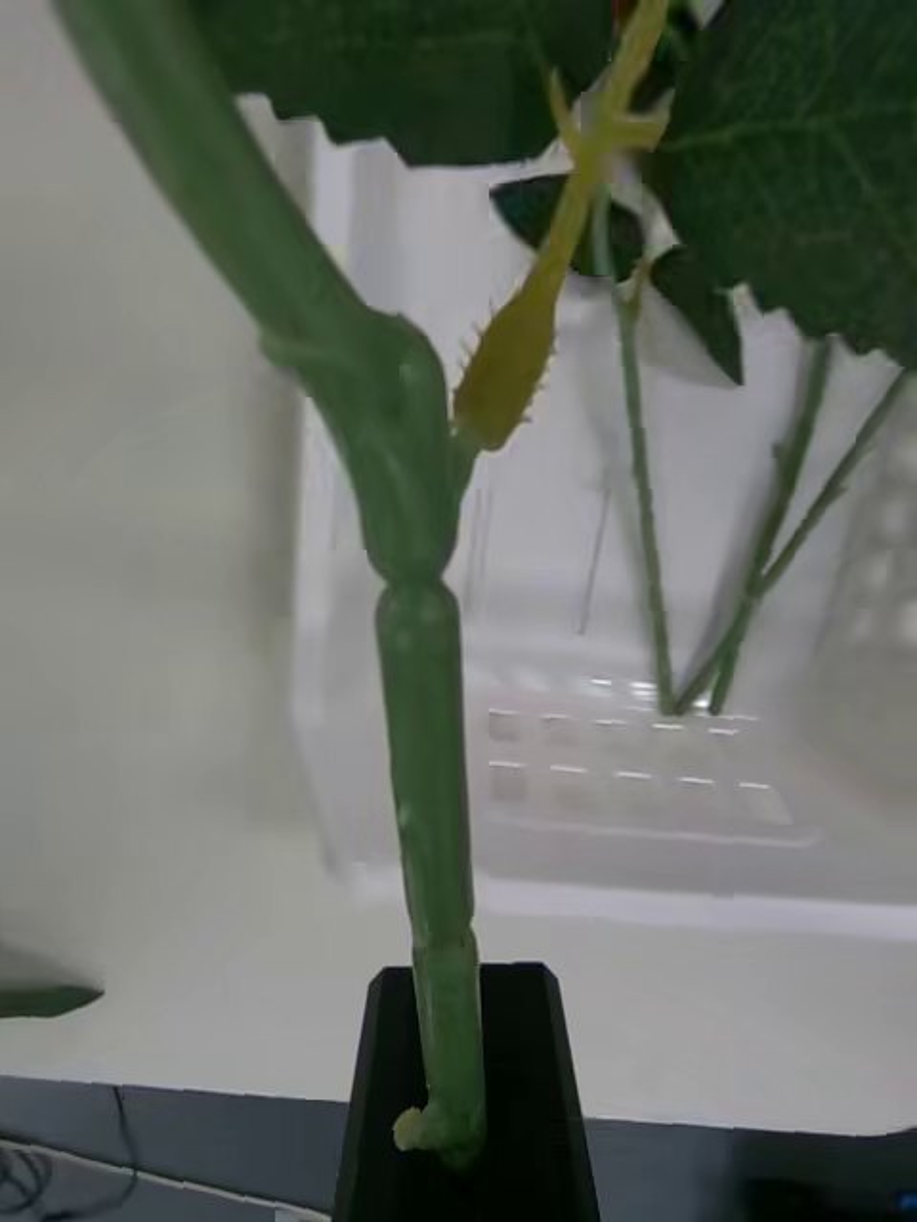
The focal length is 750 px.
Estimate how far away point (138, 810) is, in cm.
35.8
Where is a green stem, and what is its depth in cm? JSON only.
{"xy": [788, 461], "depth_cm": 30.0}
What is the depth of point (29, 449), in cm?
30.1
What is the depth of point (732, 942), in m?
0.391
